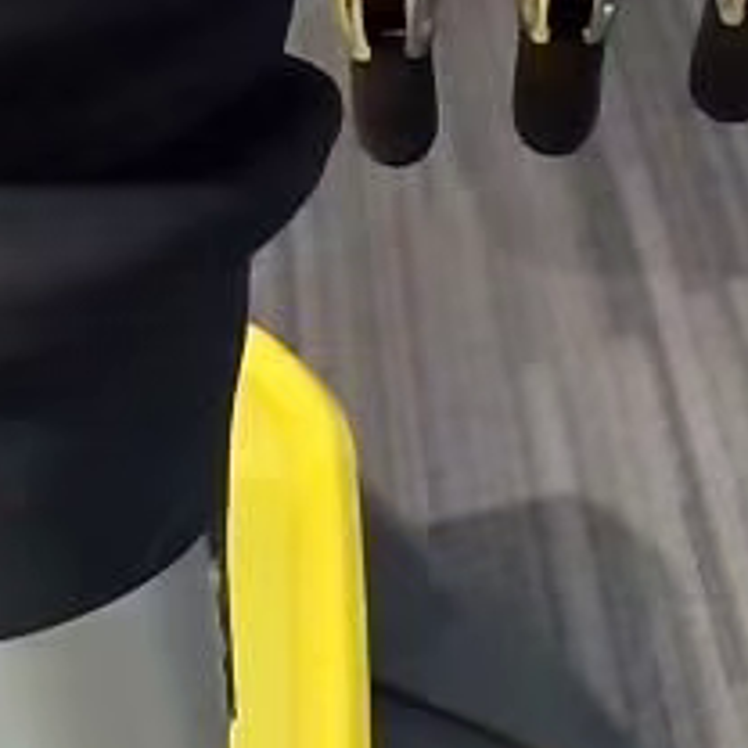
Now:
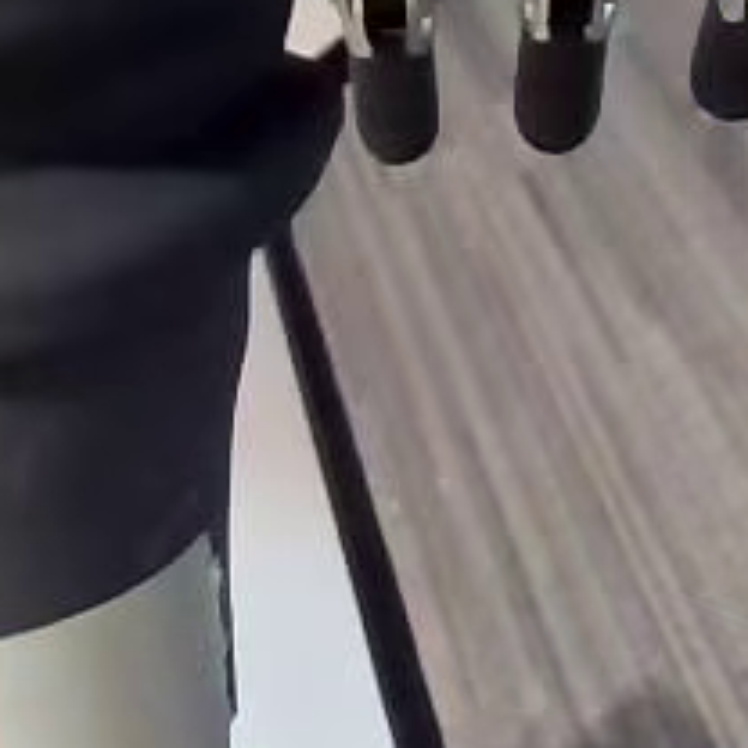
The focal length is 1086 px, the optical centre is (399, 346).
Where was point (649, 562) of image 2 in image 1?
[396, 372]
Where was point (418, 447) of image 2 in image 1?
hidden
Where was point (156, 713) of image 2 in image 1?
on the gripper
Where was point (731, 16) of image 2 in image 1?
on the gripper
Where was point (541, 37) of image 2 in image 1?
on the gripper
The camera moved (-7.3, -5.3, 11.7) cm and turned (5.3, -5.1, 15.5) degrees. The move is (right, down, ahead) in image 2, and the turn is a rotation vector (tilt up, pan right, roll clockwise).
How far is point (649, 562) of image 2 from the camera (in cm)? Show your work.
Match in image 1: (396, 372)
Lens distortion: small
With the camera's turn undone = (396, 372) rotated by (-5.3, 5.1, -15.5) degrees = (513, 459)
Shift in x = 513 - 649 = -136 px
Pixels from centre = 513 - 399 = 114 px
Depth = (focal length * move right - pixels from centre * move ahead) / shift = (1086 * (-7.3) - 114 * 11.7) / (-136) = (-7927.8 - 1333.8) / (-136) = -9261.6 / (-136) = 68.1 cm
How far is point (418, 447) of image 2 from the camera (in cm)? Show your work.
Match in image 1: hidden, so can't triangulate
Estimated depth: about 84.4 cm
